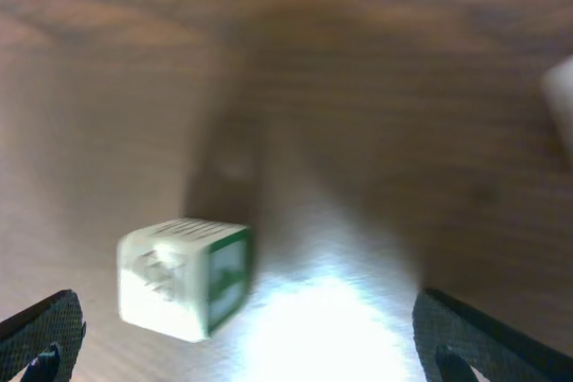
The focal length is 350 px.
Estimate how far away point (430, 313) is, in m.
0.085
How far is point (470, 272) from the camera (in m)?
0.094
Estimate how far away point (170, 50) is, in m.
0.131
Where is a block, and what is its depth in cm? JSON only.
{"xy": [186, 256], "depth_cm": 9.7}
